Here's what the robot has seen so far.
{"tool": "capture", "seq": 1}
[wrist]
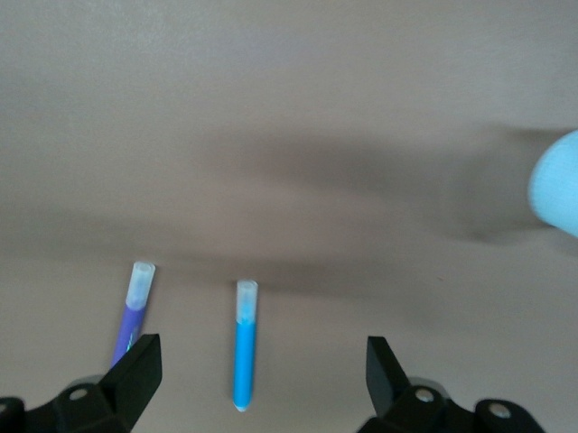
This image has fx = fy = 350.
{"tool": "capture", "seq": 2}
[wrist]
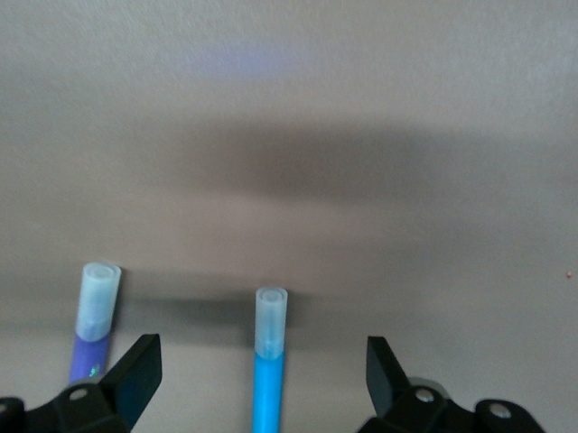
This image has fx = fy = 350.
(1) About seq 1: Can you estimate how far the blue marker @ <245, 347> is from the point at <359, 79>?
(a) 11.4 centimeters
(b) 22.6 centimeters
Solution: (b)
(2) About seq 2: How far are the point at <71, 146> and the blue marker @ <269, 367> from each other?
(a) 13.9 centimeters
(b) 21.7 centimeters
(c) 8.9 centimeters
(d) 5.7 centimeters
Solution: (a)
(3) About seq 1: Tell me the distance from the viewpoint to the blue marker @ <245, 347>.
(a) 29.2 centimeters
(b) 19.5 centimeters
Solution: (a)
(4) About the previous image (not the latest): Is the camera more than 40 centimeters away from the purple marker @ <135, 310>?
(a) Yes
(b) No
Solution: (b)
